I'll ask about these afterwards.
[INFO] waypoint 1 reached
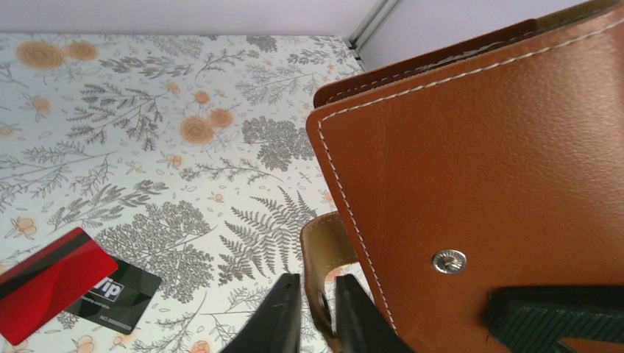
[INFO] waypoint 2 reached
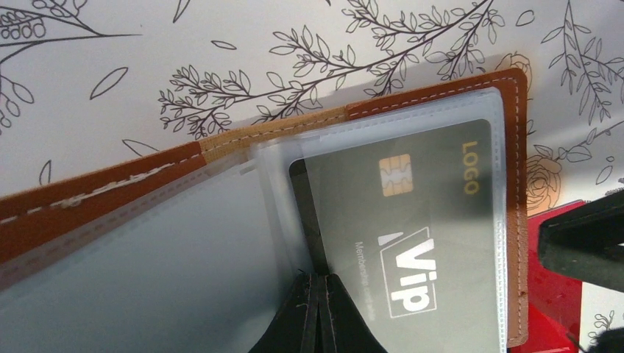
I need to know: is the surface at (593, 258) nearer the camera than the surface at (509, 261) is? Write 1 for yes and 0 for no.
1

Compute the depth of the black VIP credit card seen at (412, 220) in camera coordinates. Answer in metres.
0.09 m.

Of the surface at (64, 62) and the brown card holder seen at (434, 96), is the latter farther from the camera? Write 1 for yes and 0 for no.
1

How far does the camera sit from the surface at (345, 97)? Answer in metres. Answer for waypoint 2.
0.09 m.

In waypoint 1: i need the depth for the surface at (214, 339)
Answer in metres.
0.31 m.

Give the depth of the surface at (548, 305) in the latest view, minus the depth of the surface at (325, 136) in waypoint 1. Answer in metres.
0.05 m.

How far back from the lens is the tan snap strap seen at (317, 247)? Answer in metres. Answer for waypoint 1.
0.11 m.

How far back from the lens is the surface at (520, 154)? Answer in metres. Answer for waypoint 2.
0.10 m.

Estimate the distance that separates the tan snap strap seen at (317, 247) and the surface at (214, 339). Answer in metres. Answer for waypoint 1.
0.26 m.

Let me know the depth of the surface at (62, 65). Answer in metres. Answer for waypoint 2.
0.07 m.

